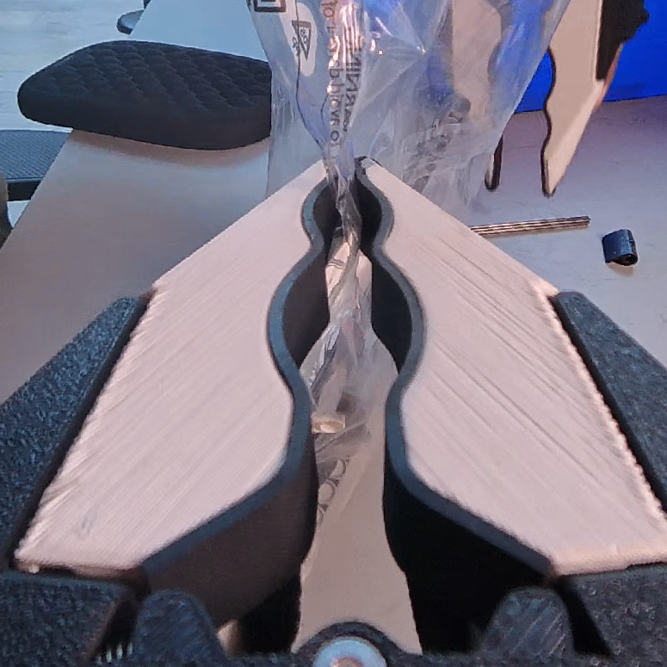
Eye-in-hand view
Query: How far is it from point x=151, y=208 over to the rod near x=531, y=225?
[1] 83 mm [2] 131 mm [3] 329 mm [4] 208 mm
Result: [4] 208 mm
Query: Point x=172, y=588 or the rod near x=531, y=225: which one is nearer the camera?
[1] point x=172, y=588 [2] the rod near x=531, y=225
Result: [1] point x=172, y=588
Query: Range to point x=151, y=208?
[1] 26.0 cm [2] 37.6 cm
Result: [2] 37.6 cm
